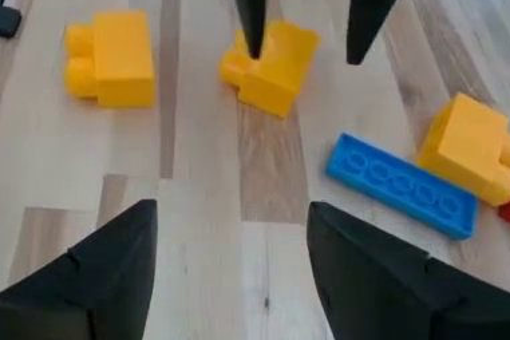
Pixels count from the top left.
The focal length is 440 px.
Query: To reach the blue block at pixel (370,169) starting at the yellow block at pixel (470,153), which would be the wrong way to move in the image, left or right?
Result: Right.
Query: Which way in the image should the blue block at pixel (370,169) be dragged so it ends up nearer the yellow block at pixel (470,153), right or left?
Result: Right.
